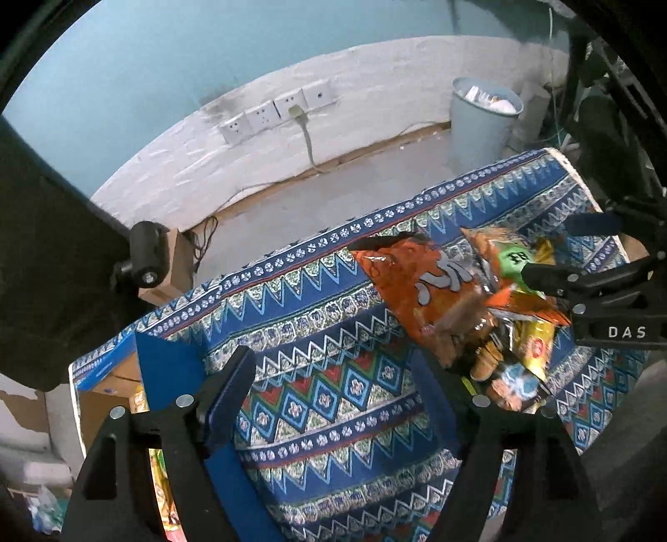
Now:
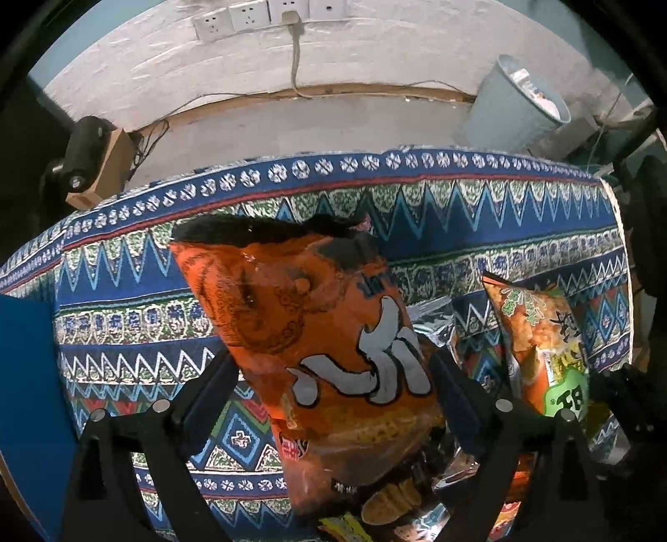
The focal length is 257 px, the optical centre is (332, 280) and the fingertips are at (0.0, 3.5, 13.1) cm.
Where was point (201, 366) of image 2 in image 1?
[355, 333]
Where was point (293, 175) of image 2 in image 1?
[376, 221]
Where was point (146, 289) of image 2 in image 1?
[307, 302]
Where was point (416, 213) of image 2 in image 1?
[439, 222]
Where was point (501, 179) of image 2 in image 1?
[475, 187]
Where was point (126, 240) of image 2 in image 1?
[285, 278]
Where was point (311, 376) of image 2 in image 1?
[424, 284]
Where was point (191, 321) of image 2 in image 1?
[344, 309]
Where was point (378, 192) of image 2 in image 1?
[418, 218]
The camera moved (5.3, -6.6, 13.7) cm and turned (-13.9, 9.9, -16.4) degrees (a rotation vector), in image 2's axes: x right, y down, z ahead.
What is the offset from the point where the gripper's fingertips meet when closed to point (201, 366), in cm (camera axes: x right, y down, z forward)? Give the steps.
Same point in image 1: (355, 333)
Lens distortion: too large to triangulate
Depth ≈ 14.1 cm
Right of the camera ≈ -8.3 cm
Down from the camera ≈ 5.4 cm
Offset = (right, down, depth) - fingertips = (-8.3, 5.4, 14.1) - (0.0, 3.5, 13.1) = (-8.3, 1.9, 1.0) cm
Is that point where the fingertips would close? no
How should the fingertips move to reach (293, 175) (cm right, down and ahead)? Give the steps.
Same point in image 1: (376, 221)
Lens distortion: too large to triangulate
Depth ≈ 14.1 cm
Right of the camera ≈ -2.3 cm
Down from the camera ≈ -6.2 cm
Offset = (right, down, depth) - fingertips = (-2.3, -6.2, 14.1) - (0.0, 3.5, 13.1) = (-2.3, -9.7, 1.0) cm
Is that point where the fingertips would close? no
